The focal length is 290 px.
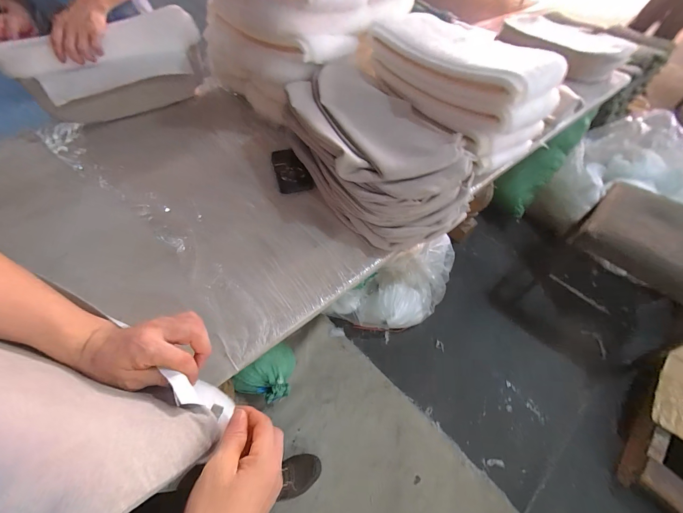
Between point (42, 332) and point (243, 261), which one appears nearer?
point (42, 332)

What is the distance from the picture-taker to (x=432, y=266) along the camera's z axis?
4.008 ft

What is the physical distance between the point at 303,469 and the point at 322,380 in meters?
0.292

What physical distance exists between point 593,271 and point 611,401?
578mm

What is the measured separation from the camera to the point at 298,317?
51.3cm

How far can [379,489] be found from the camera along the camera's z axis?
37.30 inches

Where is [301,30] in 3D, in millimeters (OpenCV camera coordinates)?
(-94, -523, 666)

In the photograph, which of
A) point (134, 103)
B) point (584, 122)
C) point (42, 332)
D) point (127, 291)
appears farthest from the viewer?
point (584, 122)

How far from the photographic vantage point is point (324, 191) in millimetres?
662

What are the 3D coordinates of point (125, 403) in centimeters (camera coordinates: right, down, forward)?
(-22.9, 15.5, 30.3)

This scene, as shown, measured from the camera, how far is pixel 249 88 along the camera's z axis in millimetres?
873

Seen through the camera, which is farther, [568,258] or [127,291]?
[568,258]

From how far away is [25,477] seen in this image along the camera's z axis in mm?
213

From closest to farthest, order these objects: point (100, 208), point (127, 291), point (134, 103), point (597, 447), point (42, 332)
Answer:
point (42, 332)
point (127, 291)
point (100, 208)
point (134, 103)
point (597, 447)

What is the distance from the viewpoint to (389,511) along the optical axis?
0.914 m

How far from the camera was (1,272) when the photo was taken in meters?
0.321

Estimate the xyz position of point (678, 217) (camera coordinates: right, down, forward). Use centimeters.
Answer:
(114.0, -13.3, 96.8)

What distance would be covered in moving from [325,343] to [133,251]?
828 millimetres

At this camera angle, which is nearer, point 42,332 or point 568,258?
point 42,332

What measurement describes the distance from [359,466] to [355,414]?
158 mm

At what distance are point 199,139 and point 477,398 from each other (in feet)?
4.370

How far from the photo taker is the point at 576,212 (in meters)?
1.364

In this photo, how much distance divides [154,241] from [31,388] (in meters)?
0.368
